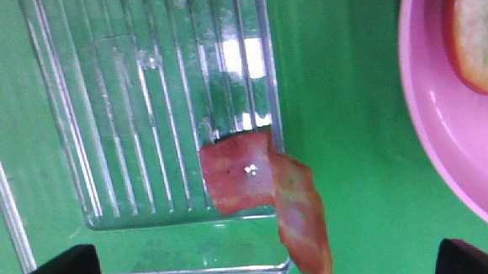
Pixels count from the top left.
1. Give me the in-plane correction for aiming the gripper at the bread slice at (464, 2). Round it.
You'd go 0.08 m to the right and 0.07 m up.
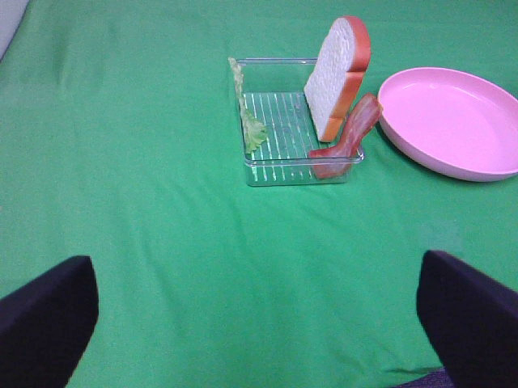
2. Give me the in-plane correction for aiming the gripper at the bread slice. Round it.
You'd go 0.10 m to the right and 0.01 m up.
